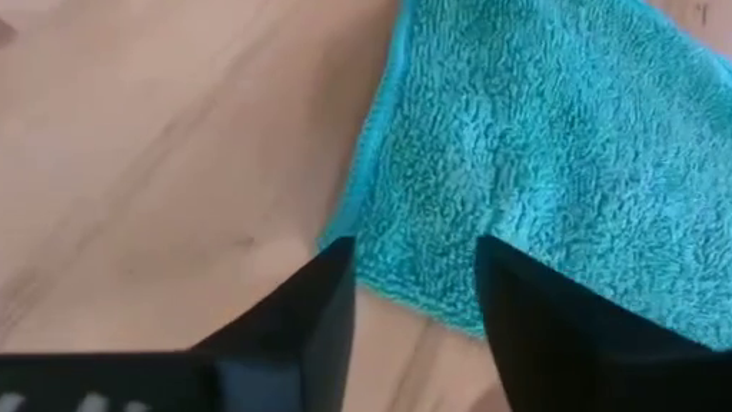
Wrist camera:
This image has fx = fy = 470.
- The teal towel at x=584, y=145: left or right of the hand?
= right
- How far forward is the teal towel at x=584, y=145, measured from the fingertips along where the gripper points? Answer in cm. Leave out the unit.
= 5.7
